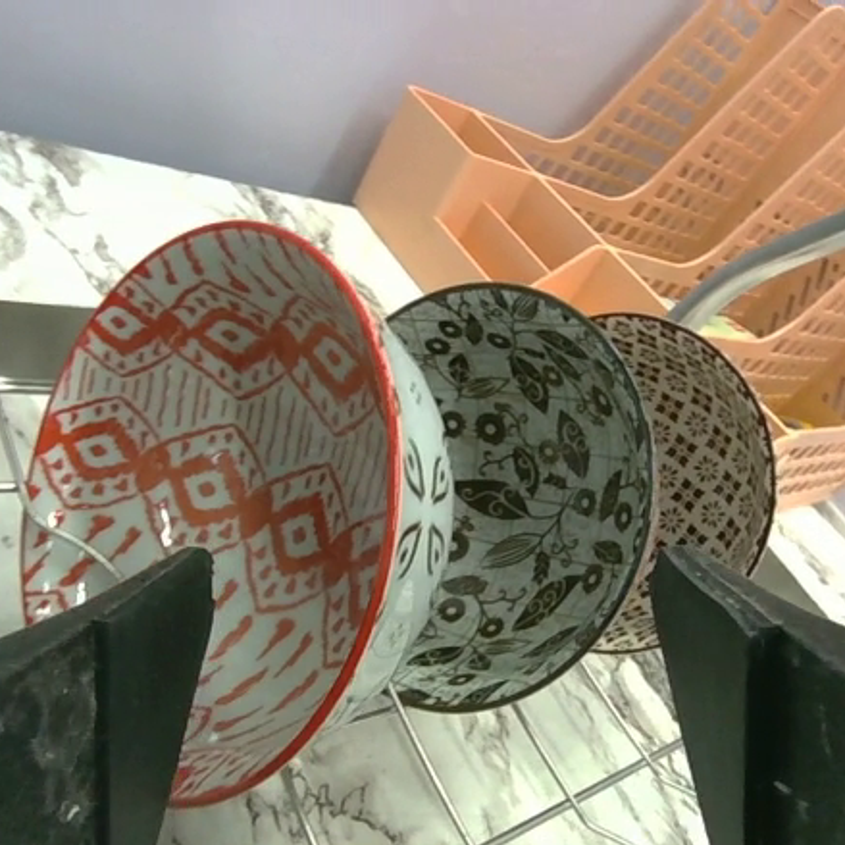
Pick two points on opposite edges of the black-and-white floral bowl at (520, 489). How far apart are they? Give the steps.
Physical size ≈ 10.6 cm
Opposite edges: (520, 285), (527, 694)
Size in pixels = √((527 - 520)² + (694 - 285)²) = 409 px
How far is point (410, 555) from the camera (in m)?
0.128
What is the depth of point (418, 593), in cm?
13.6
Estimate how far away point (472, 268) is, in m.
0.462
